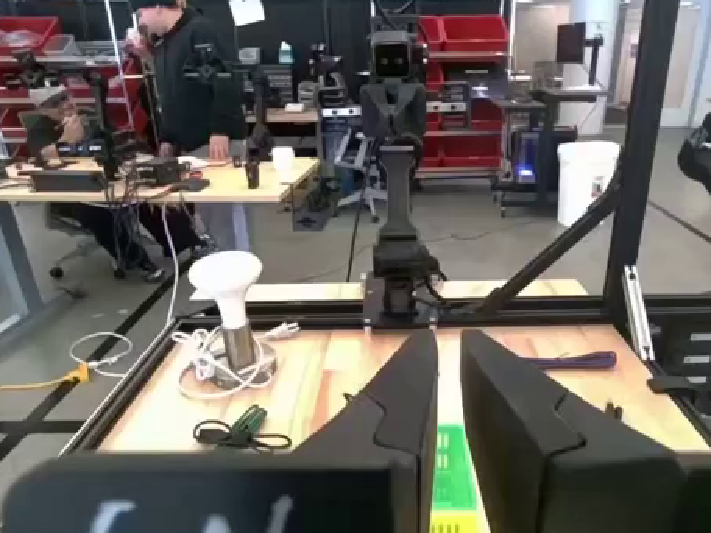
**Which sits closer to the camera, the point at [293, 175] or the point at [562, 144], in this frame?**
the point at [293, 175]

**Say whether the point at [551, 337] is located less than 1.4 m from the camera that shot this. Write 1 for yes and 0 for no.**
1

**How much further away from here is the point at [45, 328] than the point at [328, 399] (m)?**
2.04 m

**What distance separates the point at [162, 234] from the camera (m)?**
3.21 m

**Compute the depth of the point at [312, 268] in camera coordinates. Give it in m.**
3.08 m

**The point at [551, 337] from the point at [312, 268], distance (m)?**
2.36 m

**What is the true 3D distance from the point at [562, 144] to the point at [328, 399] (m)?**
3.73 m

